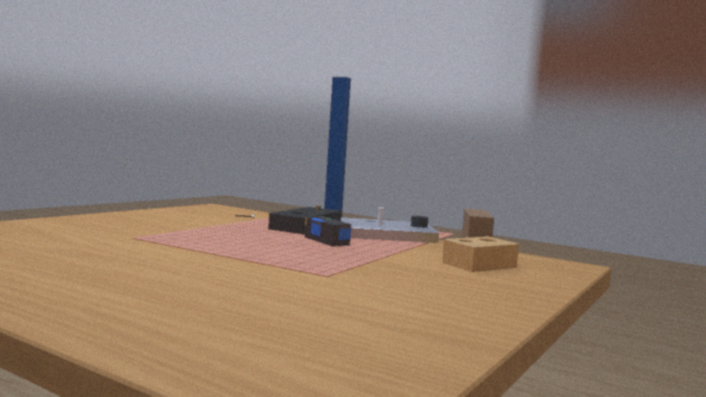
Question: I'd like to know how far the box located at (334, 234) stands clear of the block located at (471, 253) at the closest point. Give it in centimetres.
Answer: 13.1 cm

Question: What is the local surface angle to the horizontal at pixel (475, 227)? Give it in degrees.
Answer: 90 degrees

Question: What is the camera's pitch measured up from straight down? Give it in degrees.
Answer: 84 degrees

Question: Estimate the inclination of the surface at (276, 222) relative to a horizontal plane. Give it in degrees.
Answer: 90 degrees

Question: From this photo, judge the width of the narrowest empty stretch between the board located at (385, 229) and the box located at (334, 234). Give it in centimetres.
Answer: 2.5 cm

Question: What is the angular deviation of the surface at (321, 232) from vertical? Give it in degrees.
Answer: 0 degrees

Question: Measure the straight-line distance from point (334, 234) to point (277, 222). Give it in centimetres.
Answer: 12.9 cm

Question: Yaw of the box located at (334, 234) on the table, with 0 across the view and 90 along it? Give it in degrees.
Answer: 54 degrees

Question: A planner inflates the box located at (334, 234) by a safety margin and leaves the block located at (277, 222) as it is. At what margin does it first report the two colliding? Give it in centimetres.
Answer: 1.8 cm

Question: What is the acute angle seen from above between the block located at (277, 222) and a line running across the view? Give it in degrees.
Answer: 65 degrees

